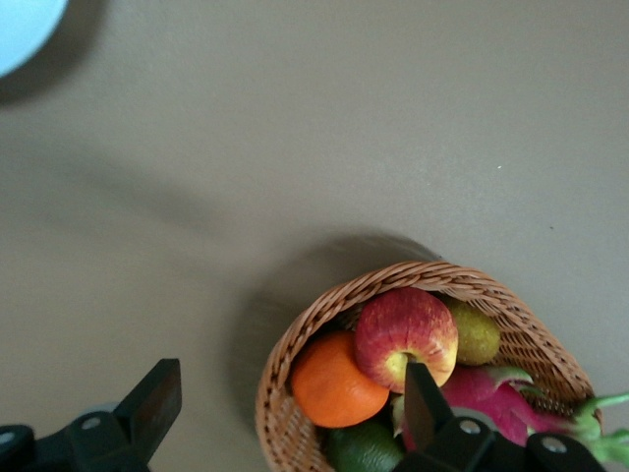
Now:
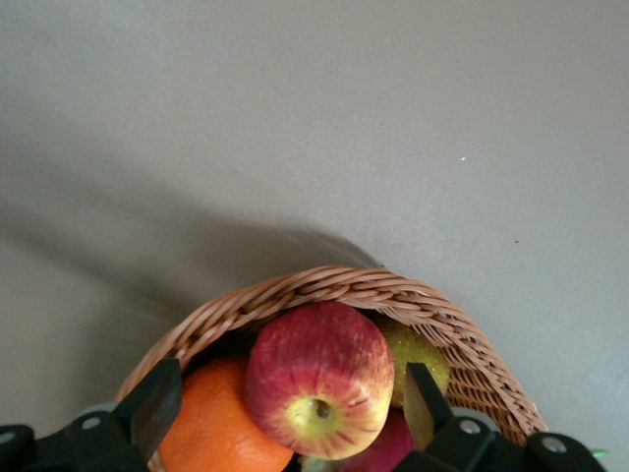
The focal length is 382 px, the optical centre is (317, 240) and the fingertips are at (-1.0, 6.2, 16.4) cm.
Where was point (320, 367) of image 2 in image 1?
[409, 330]
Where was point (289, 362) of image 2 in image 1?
[387, 328]
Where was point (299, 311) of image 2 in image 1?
[387, 295]
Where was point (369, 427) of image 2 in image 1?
[443, 368]
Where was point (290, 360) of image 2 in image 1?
[387, 327]
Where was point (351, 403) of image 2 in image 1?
[430, 353]
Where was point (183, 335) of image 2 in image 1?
[309, 317]
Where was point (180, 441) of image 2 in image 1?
[312, 387]
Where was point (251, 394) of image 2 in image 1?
[361, 352]
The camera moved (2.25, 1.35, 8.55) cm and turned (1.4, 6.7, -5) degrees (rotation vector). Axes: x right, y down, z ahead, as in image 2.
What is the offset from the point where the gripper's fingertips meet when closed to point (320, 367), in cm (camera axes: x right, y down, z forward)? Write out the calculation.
Same point in image 1: (409, 330)
Lens distortion: small
With the camera's turn undone = (409, 330) rotated by (-1.4, -6.7, 5) degrees = (355, 344)
Disparity in x = 355 - 320 = 35 px
Pixels from centre = 355 - 317 = 38 px
Depth = (focal length * move right - pixels from centre * move ahead) / disparity = (382 * 2.25 - 38 * 8.55) / 35 = (859.5 - 324.9) / 35 = 534.6 / 35 = 15.3 cm
Right of the camera = (x - centre x) * depth / focal length = (320 - 317) * 15.3 / 382 = 0.1 cm
Down from the camera = (y - centre y) * depth / focal length = (367 - 240) * 15.3 / 382 = 5.1 cm
Offset = (right, down, depth) - fingertips = (0.1, 5.1, 15.3) - (-1.0, 6.2, 16.4) = (1.1, -1.1, -1.1) cm
Between the fingers? maybe
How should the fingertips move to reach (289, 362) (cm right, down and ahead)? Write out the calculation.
Same point in image 1: (387, 328)
Lens distortion: small
With the camera's turn undone = (387, 328) rotated by (-1.4, -6.7, 5) degrees = (334, 340)
Disparity in x = 334 - 289 = 45 px
Pixels from centre = 334 - 317 = 17 px
Depth = (focal length * move right - pixels from centre * move ahead) / disparity = (382 * 2.25 - 17 * 8.55) / 45 = (859.5 - 145.35) / 45 = 714.15 / 45 = 15.9 cm
Right of the camera = (x - centre x) * depth / focal length = (289 - 317) * 15.9 / 382 = -1.2 cm
Down from the camera = (y - centre y) * depth / focal length = (362 - 240) * 15.9 / 382 = 5.1 cm
Offset = (right, down, depth) - fingertips = (-1.2, 5.1, 15.9) - (-1.0, 6.2, 16.4) = (-0.2, -1.1, -0.5) cm
Between the fingers? maybe
